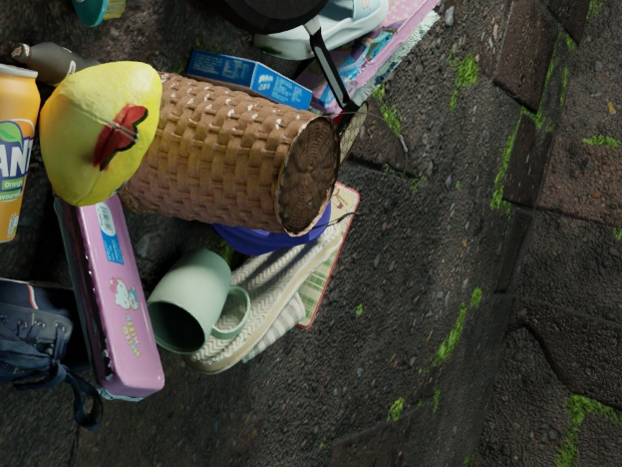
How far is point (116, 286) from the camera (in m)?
0.835
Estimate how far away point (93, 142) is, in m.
0.747
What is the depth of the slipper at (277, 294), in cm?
112.2
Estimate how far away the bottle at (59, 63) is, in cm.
82.0
